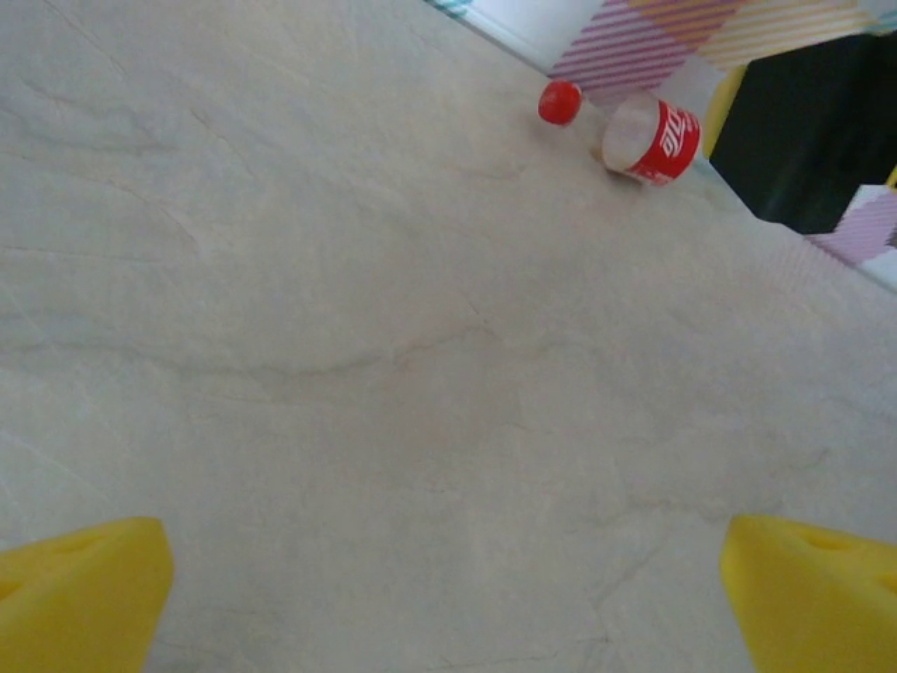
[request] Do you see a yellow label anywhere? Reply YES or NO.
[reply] NO
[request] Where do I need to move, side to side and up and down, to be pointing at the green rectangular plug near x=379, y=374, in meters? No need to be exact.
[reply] I don't see the green rectangular plug anywhere in the frame.
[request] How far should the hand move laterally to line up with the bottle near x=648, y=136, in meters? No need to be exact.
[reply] My estimate is 0.16m to the right.
